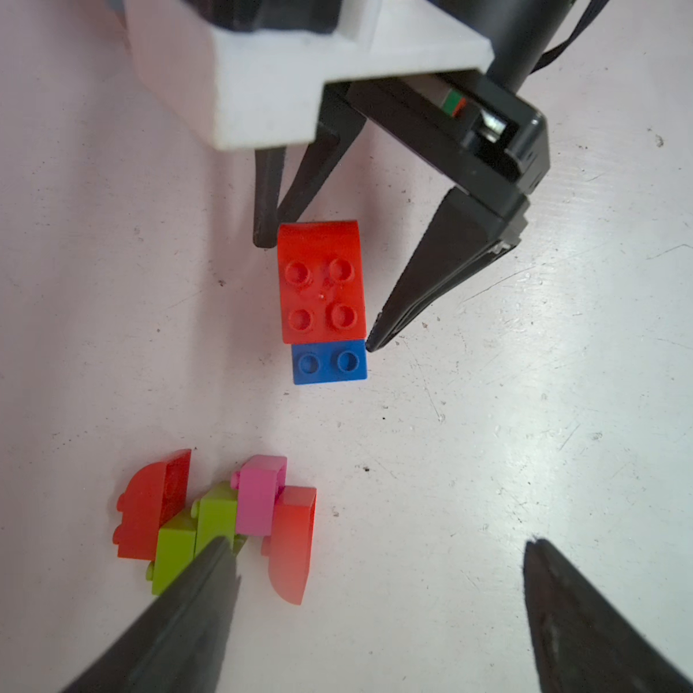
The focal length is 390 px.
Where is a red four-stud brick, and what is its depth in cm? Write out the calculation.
Location: (323, 282)
Edges: (279, 285), (362, 280)
Apparent span = √((362 - 279)² + (285 - 280)²) = 83 px
Actual span ≈ 3.6 cm
Distance = focal length × actual span / apparent span = 390 × 3.6 / 83 = 16.9 cm
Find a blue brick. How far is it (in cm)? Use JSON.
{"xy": [328, 366], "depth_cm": 17.3}
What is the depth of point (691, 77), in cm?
26.3
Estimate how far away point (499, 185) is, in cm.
12.5
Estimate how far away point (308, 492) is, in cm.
22.7
